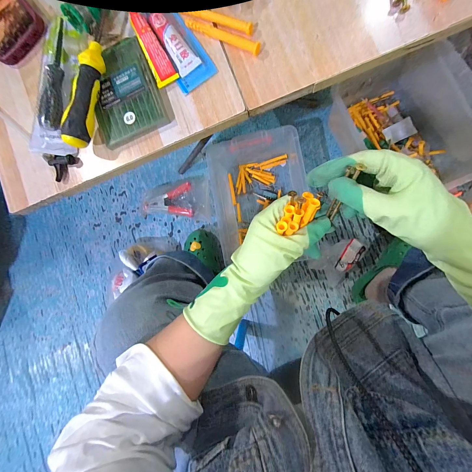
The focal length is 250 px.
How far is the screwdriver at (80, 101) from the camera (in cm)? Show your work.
Opposite edges: (98, 42), (71, 146)
True size across the view ≈ 12.4 cm
Size in the image = √((98 − 71)² + (146 − 42)²) = 107 px
Distance from the camera = focal length × true size ÷ size in the image = 250 × 12.4 ÷ 107 = 29.0 cm
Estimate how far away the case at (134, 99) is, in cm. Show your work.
Opposite edges: (106, 48), (146, 133)
True size across the view ≈ 11.5 cm
Size in the image = √((146 − 106)² + (133 − 48)²) = 94 px
Distance from the camera = focal length × true size ÷ size in the image = 250 × 11.5 ÷ 94 = 30.6 cm
